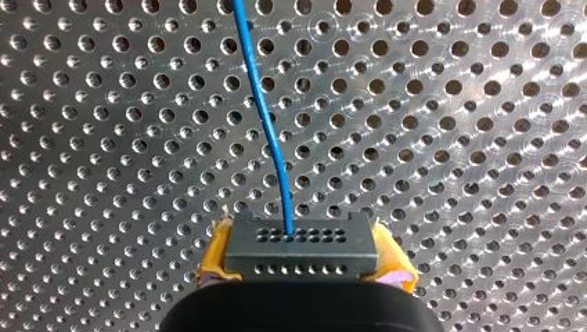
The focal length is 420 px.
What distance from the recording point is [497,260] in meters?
0.270

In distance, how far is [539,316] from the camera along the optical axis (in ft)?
0.940

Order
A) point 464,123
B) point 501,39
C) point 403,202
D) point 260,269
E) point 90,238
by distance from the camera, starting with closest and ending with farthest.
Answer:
1. point 260,269
2. point 501,39
3. point 464,123
4. point 403,202
5. point 90,238

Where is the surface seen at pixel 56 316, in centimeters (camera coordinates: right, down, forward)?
(-18.8, 10.9, 32.9)

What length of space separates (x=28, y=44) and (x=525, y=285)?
339 mm

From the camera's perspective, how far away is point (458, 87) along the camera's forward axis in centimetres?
22.6

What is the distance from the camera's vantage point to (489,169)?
0.796 feet

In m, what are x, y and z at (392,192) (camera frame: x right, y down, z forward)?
(0.060, 0.009, 0.255)

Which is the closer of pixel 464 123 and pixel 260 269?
pixel 260 269

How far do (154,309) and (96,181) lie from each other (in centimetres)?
11.0

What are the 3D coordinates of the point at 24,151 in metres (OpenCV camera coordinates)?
(-0.172, -0.017, 0.266)

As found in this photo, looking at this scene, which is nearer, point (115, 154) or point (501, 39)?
point (501, 39)

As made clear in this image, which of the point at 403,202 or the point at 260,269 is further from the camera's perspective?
the point at 403,202

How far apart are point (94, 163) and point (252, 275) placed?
19.3 centimetres

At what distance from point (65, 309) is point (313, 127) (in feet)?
0.804

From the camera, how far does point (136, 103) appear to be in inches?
9.62

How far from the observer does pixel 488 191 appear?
24.9 cm

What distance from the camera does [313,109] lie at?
9.31 inches

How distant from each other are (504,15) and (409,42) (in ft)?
0.153

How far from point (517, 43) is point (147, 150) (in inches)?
8.44

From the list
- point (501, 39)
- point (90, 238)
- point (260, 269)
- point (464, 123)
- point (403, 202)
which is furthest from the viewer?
point (90, 238)

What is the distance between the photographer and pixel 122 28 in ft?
0.742

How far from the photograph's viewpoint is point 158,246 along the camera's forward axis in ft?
0.951
